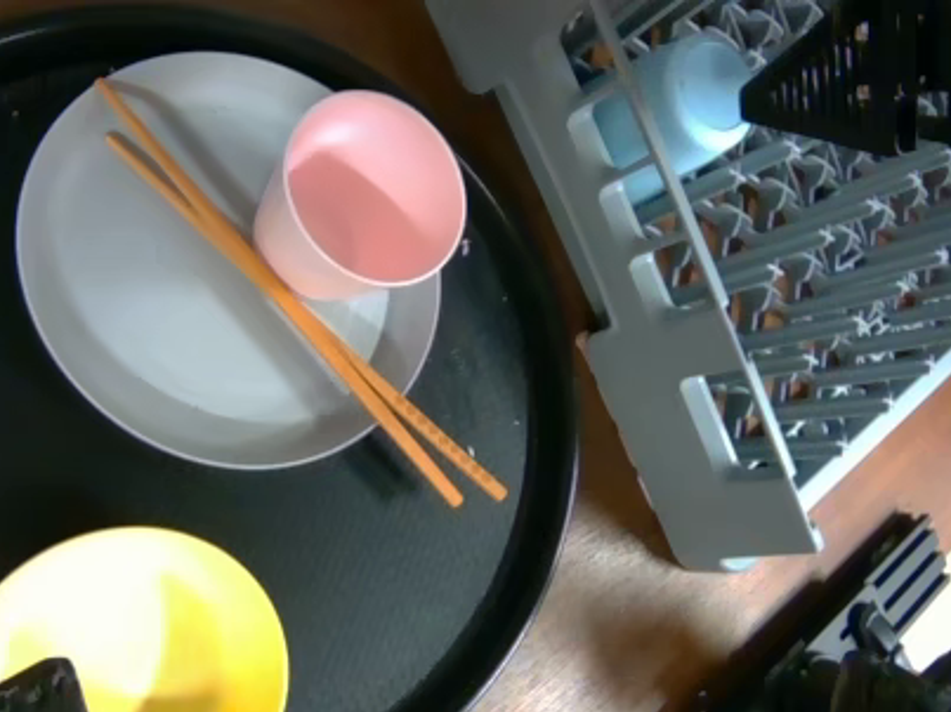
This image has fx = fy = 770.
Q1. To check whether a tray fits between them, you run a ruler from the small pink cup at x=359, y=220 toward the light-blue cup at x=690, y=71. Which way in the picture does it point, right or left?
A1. right

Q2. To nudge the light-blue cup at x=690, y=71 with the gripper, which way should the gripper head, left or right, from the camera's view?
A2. right

